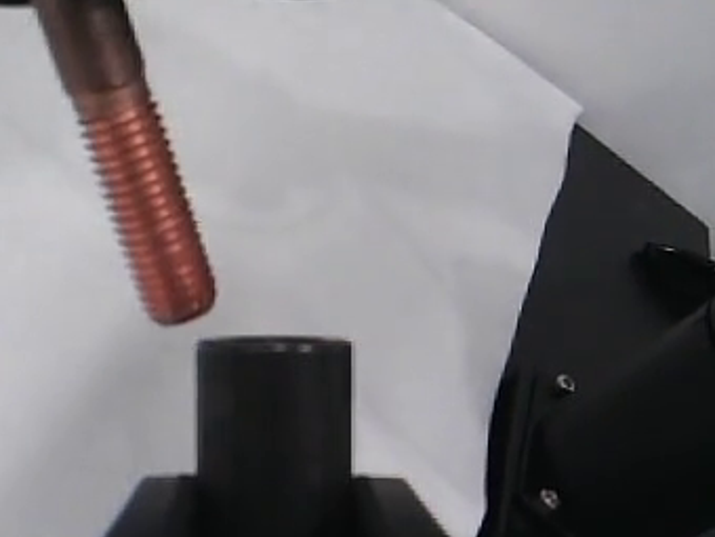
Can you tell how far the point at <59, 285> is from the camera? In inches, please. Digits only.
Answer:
12.8
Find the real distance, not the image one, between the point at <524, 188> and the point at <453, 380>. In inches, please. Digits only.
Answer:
6.8
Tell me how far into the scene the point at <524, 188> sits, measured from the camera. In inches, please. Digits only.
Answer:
21.9
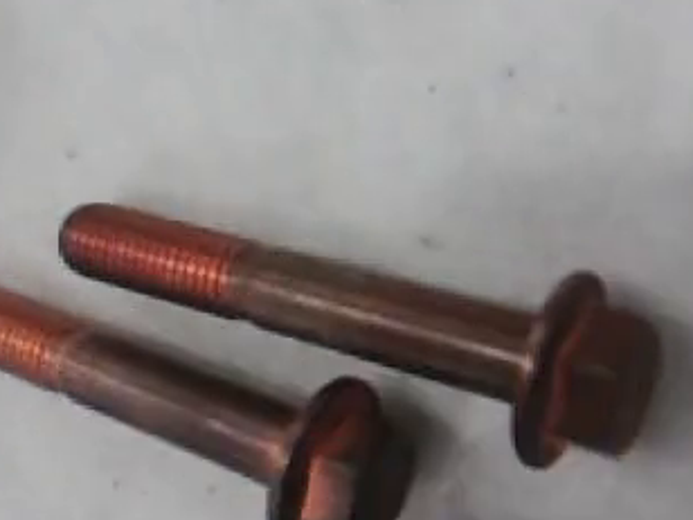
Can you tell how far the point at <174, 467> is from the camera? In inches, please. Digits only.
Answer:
5.6
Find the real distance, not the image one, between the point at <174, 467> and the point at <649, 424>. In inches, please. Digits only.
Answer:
2.4
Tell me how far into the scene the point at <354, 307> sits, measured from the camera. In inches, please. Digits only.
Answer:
4.4
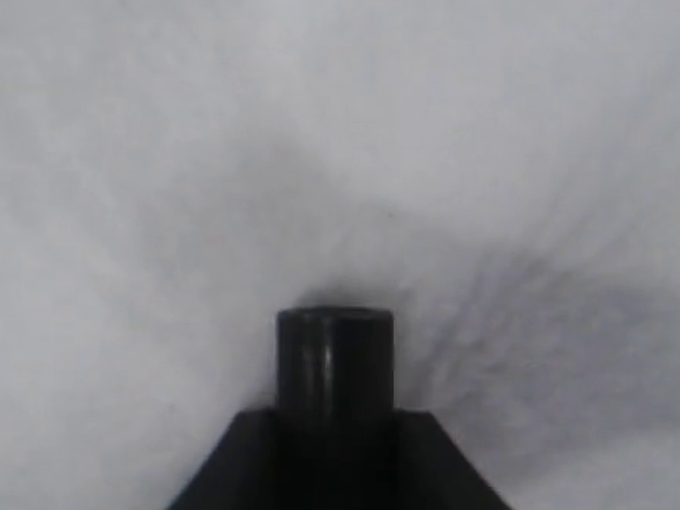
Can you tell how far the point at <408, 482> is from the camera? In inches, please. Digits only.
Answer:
3.9
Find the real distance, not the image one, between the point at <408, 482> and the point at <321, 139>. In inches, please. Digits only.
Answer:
2.0
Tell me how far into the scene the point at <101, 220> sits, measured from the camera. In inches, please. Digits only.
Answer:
4.4
